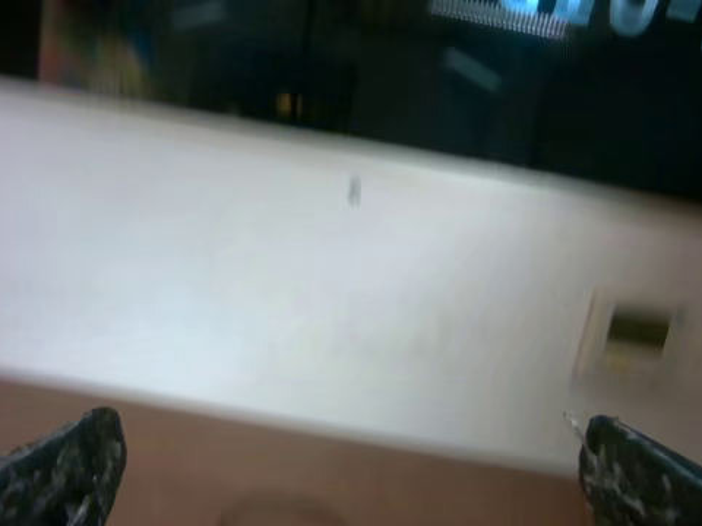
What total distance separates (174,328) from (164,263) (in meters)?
0.09

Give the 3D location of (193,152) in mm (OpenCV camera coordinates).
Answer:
(-204, -143, 616)

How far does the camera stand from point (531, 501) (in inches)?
22.49

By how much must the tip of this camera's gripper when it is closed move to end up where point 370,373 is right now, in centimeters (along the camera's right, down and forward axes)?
(2.6, 11.8, 56.3)

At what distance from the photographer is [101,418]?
0.09 metres

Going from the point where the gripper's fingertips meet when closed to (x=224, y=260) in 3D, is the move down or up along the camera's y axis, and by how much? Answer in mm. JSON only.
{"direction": "up", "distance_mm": 37}

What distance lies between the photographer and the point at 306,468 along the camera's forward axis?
0.56 m

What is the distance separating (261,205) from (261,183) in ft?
0.09

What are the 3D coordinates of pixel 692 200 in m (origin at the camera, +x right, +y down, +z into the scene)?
(0.461, -0.084, 0.628)

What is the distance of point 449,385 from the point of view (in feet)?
2.16

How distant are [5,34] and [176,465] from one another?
0.59m

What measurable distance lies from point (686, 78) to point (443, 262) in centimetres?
39.6

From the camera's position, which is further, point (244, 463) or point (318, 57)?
point (318, 57)

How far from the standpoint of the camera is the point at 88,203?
627mm

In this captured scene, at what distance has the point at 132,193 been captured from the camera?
0.62 m

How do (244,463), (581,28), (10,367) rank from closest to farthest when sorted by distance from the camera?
(244,463) → (581,28) → (10,367)

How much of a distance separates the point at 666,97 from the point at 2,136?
2.849ft

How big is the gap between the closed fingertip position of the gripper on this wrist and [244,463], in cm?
50.8

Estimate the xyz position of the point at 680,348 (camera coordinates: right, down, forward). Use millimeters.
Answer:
(457, 118, 646)

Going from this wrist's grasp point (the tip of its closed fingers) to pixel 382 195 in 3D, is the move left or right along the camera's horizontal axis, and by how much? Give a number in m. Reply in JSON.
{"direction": "right", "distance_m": 0.040}

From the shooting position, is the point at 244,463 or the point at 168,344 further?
the point at 168,344

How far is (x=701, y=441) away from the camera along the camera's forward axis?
2.192 ft

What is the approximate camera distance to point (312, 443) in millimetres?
614

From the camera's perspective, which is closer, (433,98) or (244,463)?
(244,463)

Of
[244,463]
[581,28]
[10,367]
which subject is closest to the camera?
[244,463]

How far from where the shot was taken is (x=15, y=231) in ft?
2.08
